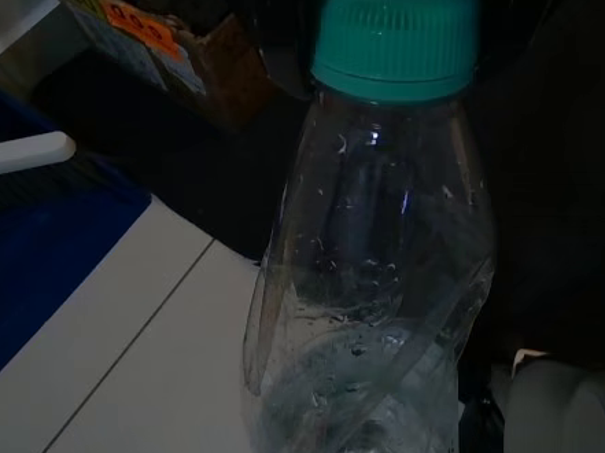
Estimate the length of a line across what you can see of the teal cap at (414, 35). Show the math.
Physical span ≈ 2.5 cm
Edge pixels: (319, 31), (478, 38)
Span in pixels = √((478 − 319)² + (38 − 31)²) = 159 px
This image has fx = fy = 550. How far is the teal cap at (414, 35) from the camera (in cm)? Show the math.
Depth = focal length × physical span / span in pixels = 550 × 2.5 / 159 = 8.6 cm
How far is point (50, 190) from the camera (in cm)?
66.8
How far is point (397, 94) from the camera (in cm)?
8.4
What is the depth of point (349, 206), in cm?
10.3
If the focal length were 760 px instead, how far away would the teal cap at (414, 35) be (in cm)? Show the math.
Depth = focal length × physical span / span in pixels = 760 × 2.5 / 159 = 11.9 cm
